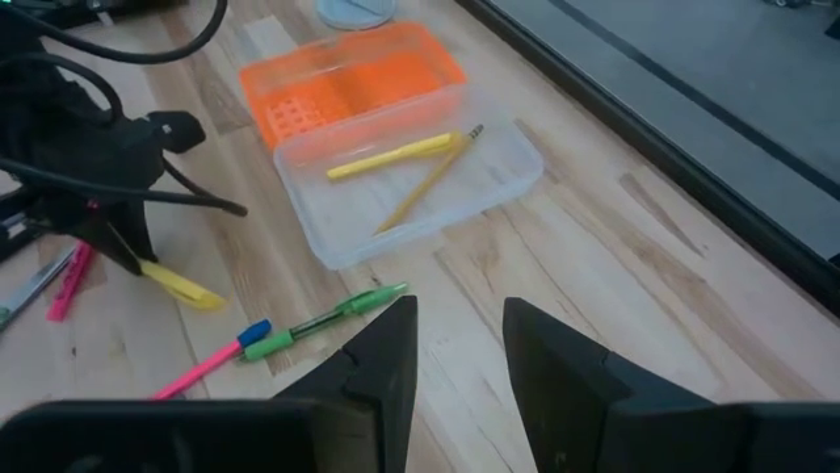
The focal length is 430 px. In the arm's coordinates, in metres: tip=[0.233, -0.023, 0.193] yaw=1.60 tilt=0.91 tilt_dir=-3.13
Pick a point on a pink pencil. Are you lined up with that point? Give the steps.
Pink pencil: pixel (83, 256)
Going straight down, the gripper lands at: (430, 433)
Gap right in the image: about -0.292 m
Gap up in the image: about 0.136 m
Image right, in the arm's axes = (cos(yaw), sin(yaw)) = (cos(1.60), sin(1.60)) = (-0.029, 1.000)
Image up, in the arm's axes = (-sin(yaw), cos(yaw)) = (-1.000, -0.029)
Move = gap right * image right + gap up * image up = -0.292 * (-0.029, 1.000) + 0.136 * (-1.000, -0.029) = (-0.128, -0.296) m
Target = tip + move = (0.233, -0.023) + (-0.128, -0.296) = (0.105, -0.319) m
Length of the move = sqrt((-0.128)^2 + (-0.296)^2) = 0.322 m
Lined up (within 0.02 m)? 0.322 >= 0.02, so no
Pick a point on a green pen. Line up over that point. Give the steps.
Green pen: pixel (372, 300)
Going straight down, the gripper lands at: (430, 433)
Gap right in the image: about -0.045 m
Gap up in the image: about 0.096 m
Image right, in the arm's axes = (cos(yaw), sin(yaw)) = (cos(1.60), sin(1.60)) = (-0.029, 1.000)
Image up, in the arm's axes = (-sin(yaw), cos(yaw)) = (-1.000, -0.029)
Move = gap right * image right + gap up * image up = -0.045 * (-0.029, 1.000) + 0.096 * (-1.000, -0.029) = (-0.095, -0.048) m
Target = tip + move = (0.233, -0.023) + (-0.095, -0.048) = (0.138, -0.071) m
Length of the move = sqrt((-0.095)^2 + (-0.048)^2) = 0.106 m
Lined up already (within 0.02 m)? 0.106 >= 0.02, so no
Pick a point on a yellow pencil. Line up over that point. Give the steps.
Yellow pencil: pixel (465, 142)
Going straight down, the gripper lands at: (430, 433)
Gap right in the image: about 0.038 m
Gap up in the image: about 0.269 m
Image right, in the arm's axes = (cos(yaw), sin(yaw)) = (cos(1.60), sin(1.60)) = (-0.029, 1.000)
Image up, in the arm's axes = (-sin(yaw), cos(yaw)) = (-1.000, -0.029)
Move = gap right * image right + gap up * image up = 0.038 * (-0.029, 1.000) + 0.269 * (-1.000, -0.029) = (-0.270, 0.030) m
Target = tip + move = (0.233, -0.023) + (-0.270, 0.030) = (-0.037, 0.007) m
Length of the move = sqrt((-0.270)^2 + 0.030^2) = 0.272 m
Lined up already (within 0.02 m)? 0.272 >= 0.02, so no
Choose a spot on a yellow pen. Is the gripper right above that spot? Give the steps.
Yellow pen: pixel (439, 143)
Going straight down, the gripper lands at: (430, 433)
Gap right in the image: about 0.011 m
Gap up in the image: about 0.262 m
Image right, in the arm's axes = (cos(yaw), sin(yaw)) = (cos(1.60), sin(1.60)) = (-0.029, 1.000)
Image up, in the arm's axes = (-sin(yaw), cos(yaw)) = (-1.000, -0.029)
Move = gap right * image right + gap up * image up = 0.011 * (-0.029, 1.000) + 0.262 * (-1.000, -0.029) = (-0.262, 0.003) m
Target = tip + move = (0.233, -0.023) + (-0.262, 0.003) = (-0.029, -0.020) m
Length of the move = sqrt((-0.262)^2 + 0.003^2) = 0.262 m
Lined up (within 0.02 m)? 0.262 >= 0.02, so no
